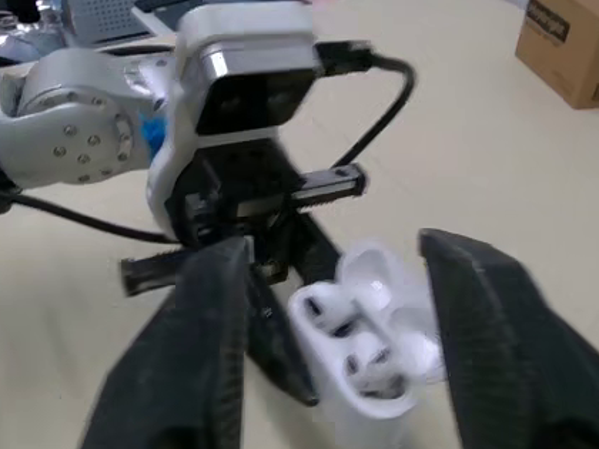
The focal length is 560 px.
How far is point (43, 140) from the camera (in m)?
0.257
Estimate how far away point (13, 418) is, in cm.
28.9
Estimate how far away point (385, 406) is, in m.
0.157
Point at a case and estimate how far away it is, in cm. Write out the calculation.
Position in the image: (362, 334)
Endpoints: (341, 257), (404, 427)
Size in the image = sqrt((404 - 341)^2 + (427 - 257)^2) = 181 px
Actual size: about 5.6 cm
Depth = focal length * actual size / size in the image = 560 * 5.6 / 181 = 17.3 cm
